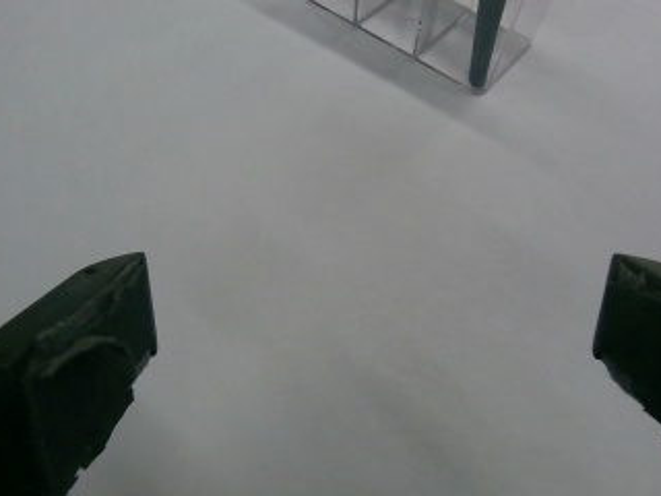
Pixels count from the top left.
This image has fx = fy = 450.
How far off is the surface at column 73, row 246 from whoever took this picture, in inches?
Looks like 7.6 inches.

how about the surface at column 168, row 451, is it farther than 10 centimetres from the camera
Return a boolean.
True

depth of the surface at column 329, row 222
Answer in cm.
Depth: 19.8 centimetres.

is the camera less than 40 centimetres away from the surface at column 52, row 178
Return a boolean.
True

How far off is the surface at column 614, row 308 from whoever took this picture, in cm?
Depth: 8.2 centimetres.

